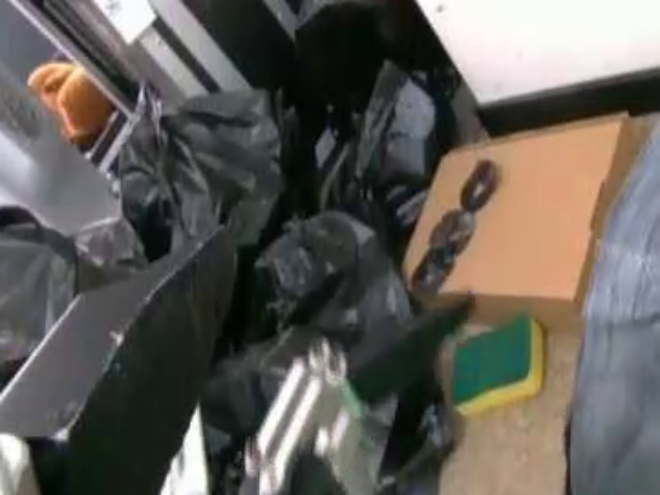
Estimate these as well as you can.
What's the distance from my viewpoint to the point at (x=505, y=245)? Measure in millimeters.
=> 669 millimeters
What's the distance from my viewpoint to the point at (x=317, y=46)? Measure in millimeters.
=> 976 millimeters
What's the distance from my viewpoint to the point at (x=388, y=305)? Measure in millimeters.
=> 799 millimeters
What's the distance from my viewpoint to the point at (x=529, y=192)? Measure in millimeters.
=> 683 millimeters
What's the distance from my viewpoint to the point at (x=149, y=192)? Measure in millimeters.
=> 907 millimeters
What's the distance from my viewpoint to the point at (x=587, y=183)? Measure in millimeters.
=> 607 millimeters
